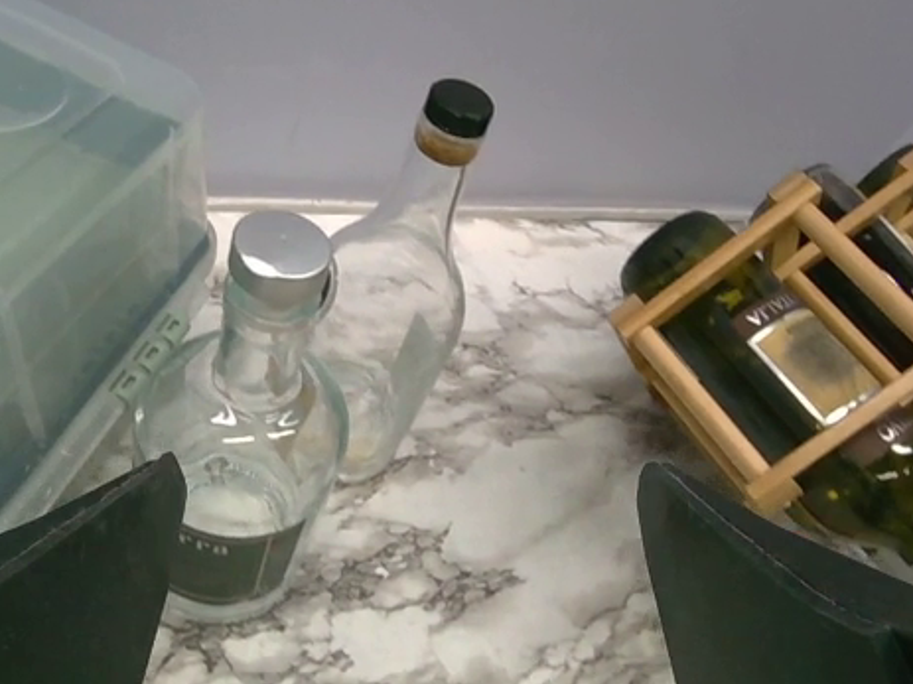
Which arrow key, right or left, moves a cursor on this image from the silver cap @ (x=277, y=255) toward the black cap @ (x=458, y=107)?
right
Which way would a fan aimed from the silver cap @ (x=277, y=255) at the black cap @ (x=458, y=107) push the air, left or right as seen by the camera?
right
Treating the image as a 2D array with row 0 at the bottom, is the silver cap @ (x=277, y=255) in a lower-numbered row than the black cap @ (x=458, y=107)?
yes
